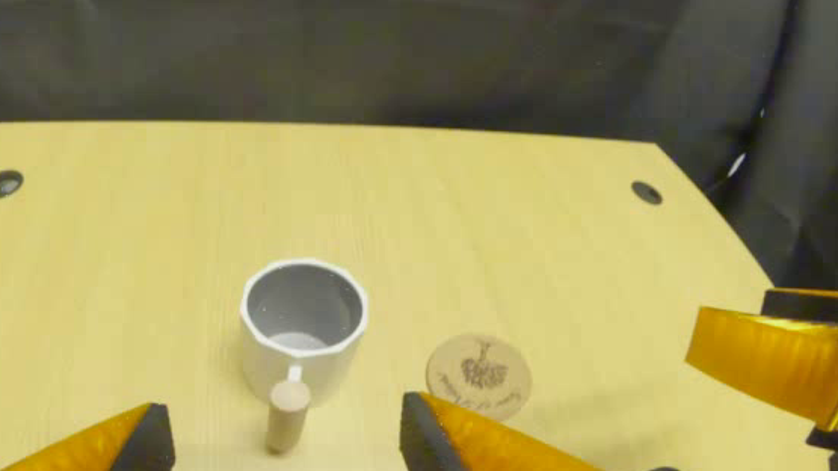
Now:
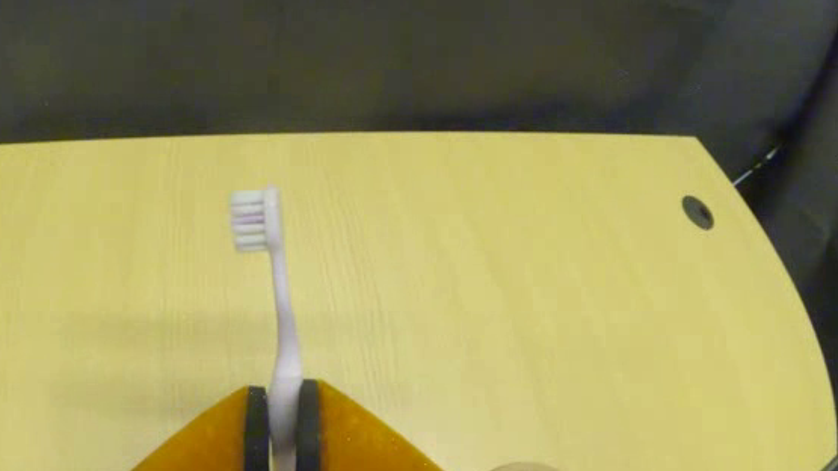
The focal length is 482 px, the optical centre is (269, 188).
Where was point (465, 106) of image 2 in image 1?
[446, 109]
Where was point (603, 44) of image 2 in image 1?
[553, 57]
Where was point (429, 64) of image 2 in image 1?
[414, 75]
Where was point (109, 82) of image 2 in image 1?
[186, 81]
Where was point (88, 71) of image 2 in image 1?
[171, 72]
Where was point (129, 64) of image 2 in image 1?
[201, 68]
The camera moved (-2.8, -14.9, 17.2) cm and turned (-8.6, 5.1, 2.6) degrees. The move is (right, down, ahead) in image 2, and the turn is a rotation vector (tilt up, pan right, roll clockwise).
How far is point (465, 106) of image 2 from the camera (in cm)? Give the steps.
Match in image 1: (446, 109)
Lens distortion: too large to triangulate
Depth ≈ 53.1 cm
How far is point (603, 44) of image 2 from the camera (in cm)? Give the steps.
Match in image 1: (553, 57)
Lens distortion: too large to triangulate
Depth ≈ 45.7 cm
